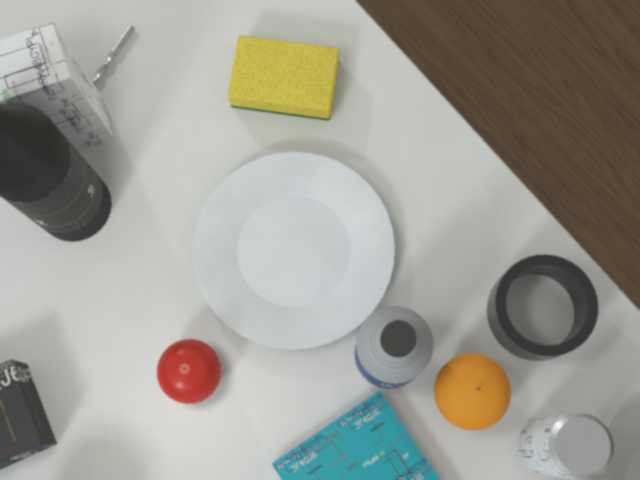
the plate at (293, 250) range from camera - 90 centimetres.
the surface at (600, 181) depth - 161 centimetres.
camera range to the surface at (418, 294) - 90 centimetres.
